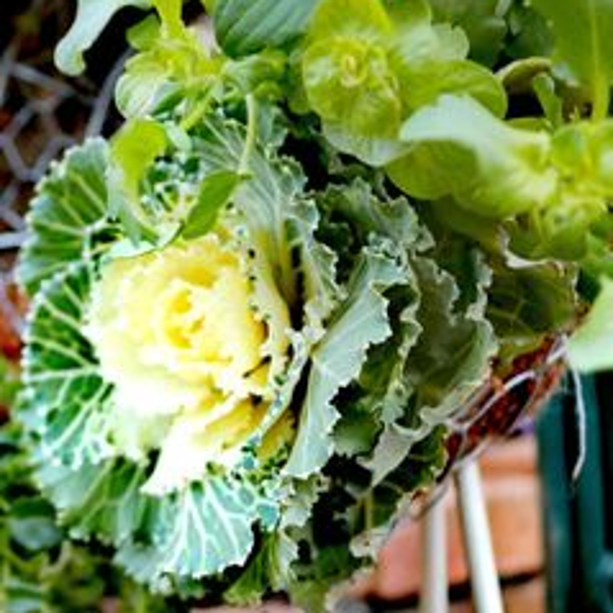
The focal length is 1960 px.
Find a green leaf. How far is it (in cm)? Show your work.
Position in the image: (342, 357)
Edge pixels: (293, 475), (383, 252)
Apparent span = sqrt((383 - 293)^2 + (475 - 252)^2) = 240 px
Actual span: about 9.2 cm
Distance = focal length * actual span / apparent span = 1960 * 9.2 / 240 = 75.1 cm
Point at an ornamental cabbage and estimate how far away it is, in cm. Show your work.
Position in the image: (239, 362)
Edge pixels: (60, 162), (388, 527)
Apparent span = sqrt((388 - 60)^2 + (527 - 162)^2) = 491 px
Actual span: about 20.3 cm
Distance = focal length * actual span / apparent span = 1960 * 20.3 / 491 = 81.0 cm
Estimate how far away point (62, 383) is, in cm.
92.0
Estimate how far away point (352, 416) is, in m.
0.77
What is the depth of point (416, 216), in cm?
75.6
